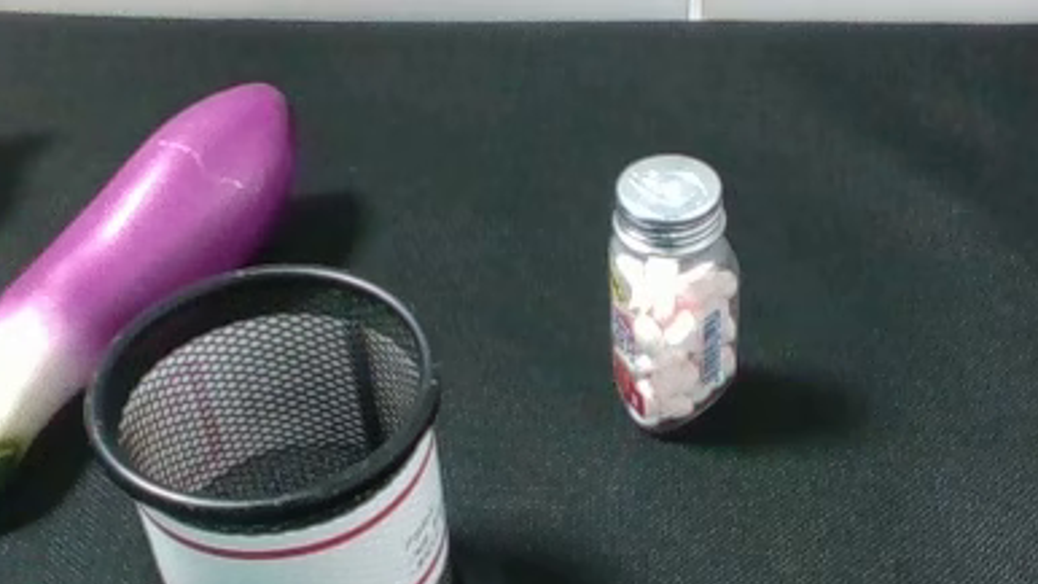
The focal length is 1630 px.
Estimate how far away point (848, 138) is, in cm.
62.7
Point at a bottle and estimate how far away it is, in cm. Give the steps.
Location: (673, 316)
Opposite edges: (673, 154), (673, 429)
Span in the image = 429 - 154 = 275 px
Real span ≈ 8.9 cm
Distance = focal length · real span / span in the image = 1630 · 8.9 / 275 = 52.8 cm
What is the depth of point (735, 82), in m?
0.656
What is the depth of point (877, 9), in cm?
70.3
